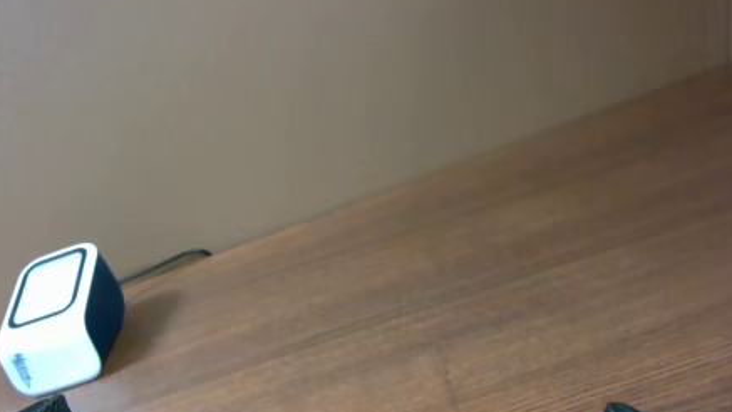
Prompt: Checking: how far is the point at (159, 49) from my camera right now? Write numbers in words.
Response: Fifty-three centimetres

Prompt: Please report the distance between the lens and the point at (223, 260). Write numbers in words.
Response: Sixty centimetres

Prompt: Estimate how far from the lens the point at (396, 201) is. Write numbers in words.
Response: Sixty centimetres

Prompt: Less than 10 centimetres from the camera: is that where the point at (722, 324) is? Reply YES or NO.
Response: NO

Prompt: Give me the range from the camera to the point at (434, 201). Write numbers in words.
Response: Fifty-seven centimetres

